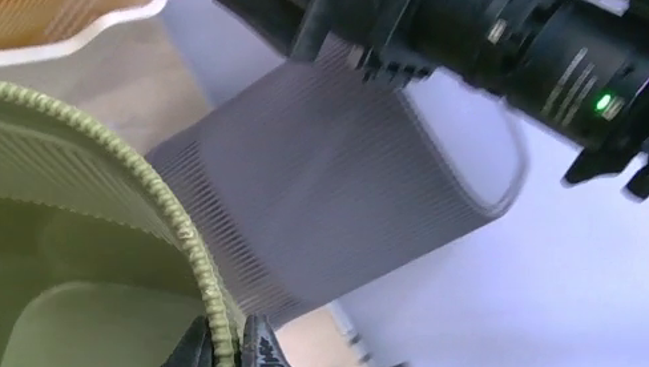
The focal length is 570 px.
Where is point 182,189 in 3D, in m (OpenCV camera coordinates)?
(-0.139, 0.006, 0.548)

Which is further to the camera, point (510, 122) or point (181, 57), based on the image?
point (181, 57)

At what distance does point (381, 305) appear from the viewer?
2.525 ft

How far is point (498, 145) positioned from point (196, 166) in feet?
0.89

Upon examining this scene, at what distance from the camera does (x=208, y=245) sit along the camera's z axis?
54.7 cm

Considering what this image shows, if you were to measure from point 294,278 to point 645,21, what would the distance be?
1.174 feet

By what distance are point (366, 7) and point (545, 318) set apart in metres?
0.51

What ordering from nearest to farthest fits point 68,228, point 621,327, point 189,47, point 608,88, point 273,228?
point 68,228 < point 608,88 < point 273,228 < point 621,327 < point 189,47

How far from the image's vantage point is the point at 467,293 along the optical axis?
27.70 inches

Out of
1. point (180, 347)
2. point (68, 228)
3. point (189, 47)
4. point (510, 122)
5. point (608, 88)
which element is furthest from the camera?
point (189, 47)

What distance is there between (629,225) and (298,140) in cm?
35.4

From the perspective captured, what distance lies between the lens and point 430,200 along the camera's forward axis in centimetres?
44.7

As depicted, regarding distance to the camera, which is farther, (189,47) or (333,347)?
(189,47)

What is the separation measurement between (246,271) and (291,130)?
0.497ft

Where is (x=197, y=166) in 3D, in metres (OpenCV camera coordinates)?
(-0.121, -0.015, 0.536)

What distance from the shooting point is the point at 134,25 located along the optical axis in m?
0.43

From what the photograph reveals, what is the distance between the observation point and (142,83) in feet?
2.16

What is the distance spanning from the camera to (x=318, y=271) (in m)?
0.52

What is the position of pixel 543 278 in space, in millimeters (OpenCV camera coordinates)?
(240, 107, 655)

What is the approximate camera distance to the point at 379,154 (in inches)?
17.52

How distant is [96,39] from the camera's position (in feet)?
1.30

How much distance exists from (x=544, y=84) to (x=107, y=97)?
0.48m

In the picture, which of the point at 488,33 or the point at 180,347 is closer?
the point at 180,347
